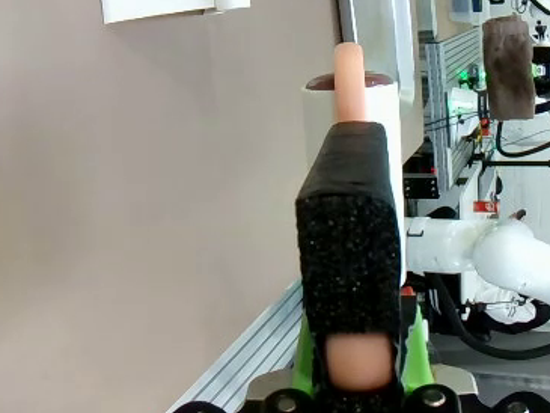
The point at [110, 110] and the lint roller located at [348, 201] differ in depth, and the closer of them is the lint roller located at [348, 201].
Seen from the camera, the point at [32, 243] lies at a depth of 347 mm.
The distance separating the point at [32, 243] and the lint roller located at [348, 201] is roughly 309 mm.
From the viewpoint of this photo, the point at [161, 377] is 468 mm away.
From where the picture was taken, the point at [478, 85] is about 2371 mm away.
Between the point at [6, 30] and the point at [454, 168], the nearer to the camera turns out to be the point at [6, 30].
